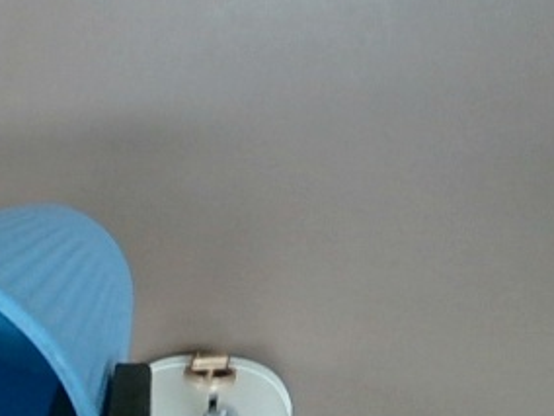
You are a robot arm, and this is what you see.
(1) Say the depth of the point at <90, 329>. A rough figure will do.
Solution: 6 inches.
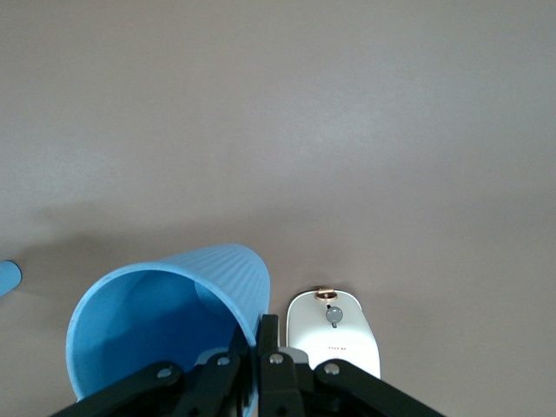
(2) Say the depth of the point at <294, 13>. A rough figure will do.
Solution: 22 inches.
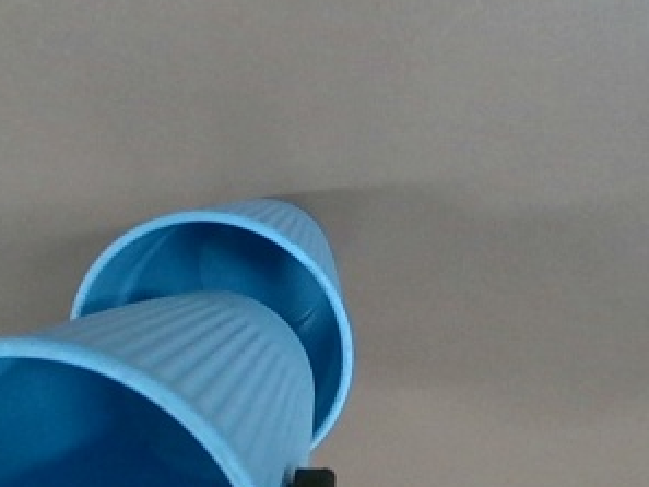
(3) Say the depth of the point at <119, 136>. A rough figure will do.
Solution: 14 inches.
